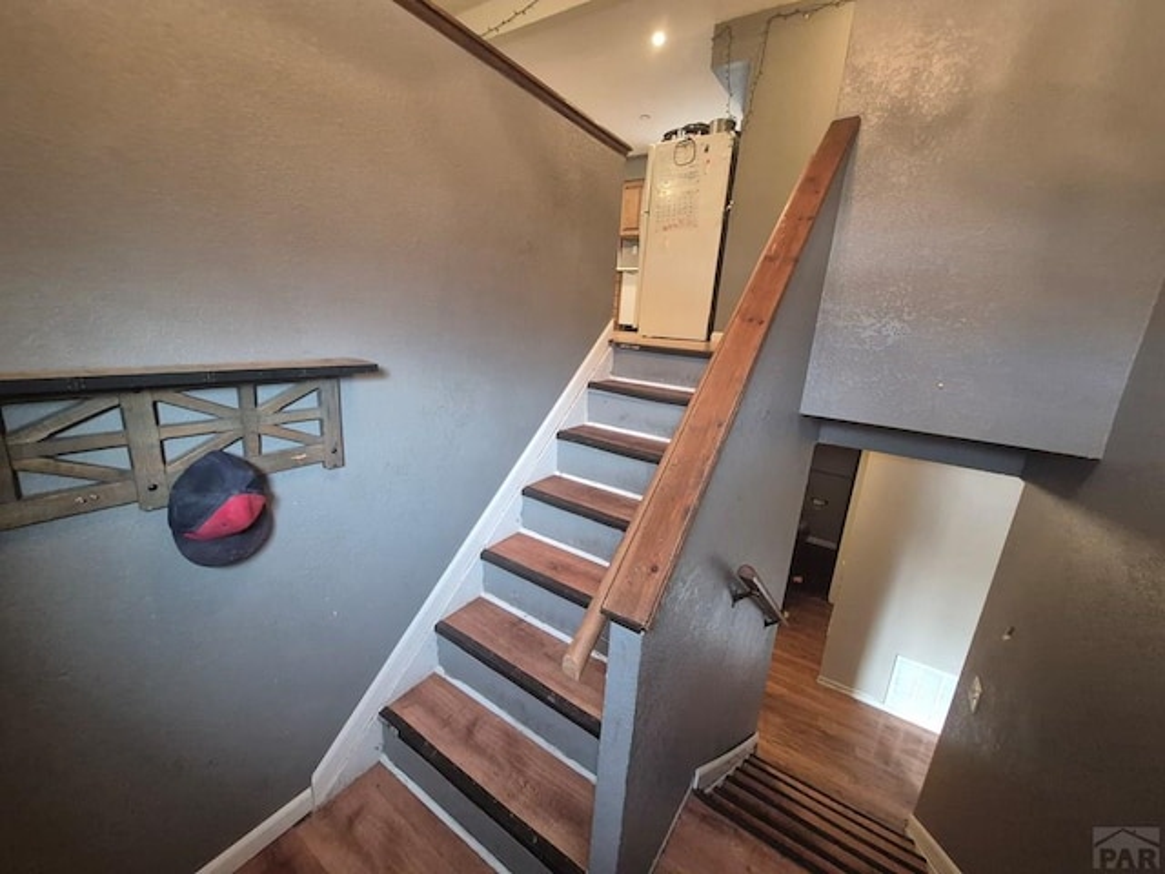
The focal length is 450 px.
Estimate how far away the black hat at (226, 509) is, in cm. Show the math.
Edge pixels: (220, 449), (220, 567)
Physical size ≈ 25.9 cm
Size in pixels = 567 − 449 = 118 px
Distance from the camera = focal length × physical size / size in pixels = 450 × 25.9 / 118 = 98.8 cm
